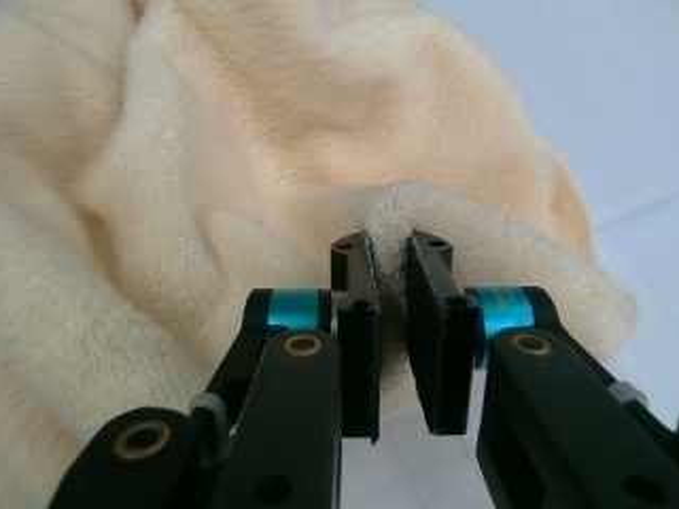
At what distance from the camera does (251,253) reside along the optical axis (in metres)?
0.164

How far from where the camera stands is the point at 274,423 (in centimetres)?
5.6

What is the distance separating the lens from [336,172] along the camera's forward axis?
19.9 cm

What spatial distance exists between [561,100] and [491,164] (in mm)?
87

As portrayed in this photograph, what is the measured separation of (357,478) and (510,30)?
0.245m

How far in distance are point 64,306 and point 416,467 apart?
0.130 meters

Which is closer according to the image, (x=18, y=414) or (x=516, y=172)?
(x=18, y=414)

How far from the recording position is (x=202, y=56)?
20.0 cm

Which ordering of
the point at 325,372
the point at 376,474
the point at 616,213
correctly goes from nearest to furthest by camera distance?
the point at 325,372 → the point at 376,474 → the point at 616,213

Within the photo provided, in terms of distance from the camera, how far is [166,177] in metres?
0.168

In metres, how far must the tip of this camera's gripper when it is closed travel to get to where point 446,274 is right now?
0.025

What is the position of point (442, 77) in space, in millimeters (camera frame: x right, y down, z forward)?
(42, -72, 188)

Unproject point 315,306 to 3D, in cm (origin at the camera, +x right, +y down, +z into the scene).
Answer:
(-0.5, 1.0, 8.6)

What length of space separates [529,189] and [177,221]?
134mm

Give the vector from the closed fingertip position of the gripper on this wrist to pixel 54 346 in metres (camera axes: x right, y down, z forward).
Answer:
(-0.082, 0.015, 0.006)

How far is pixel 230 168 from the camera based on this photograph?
187 mm

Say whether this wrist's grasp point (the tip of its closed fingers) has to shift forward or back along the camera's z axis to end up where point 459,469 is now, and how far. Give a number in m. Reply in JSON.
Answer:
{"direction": "forward", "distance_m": 0.056}

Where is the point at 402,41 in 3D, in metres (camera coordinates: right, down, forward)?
(0.026, -0.087, 0.188)

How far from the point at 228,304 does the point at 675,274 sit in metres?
0.187

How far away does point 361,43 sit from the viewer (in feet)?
0.619

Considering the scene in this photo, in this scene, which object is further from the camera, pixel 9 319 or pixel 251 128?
pixel 251 128

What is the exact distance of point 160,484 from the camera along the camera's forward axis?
0.048 meters

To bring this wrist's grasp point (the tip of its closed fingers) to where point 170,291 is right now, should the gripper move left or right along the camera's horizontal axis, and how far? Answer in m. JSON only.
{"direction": "left", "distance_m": 0.066}

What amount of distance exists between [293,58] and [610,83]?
0.167 m

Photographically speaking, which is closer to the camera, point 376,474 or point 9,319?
point 9,319

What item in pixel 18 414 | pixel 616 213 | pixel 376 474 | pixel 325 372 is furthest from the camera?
pixel 616 213

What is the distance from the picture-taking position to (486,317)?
0.082 m
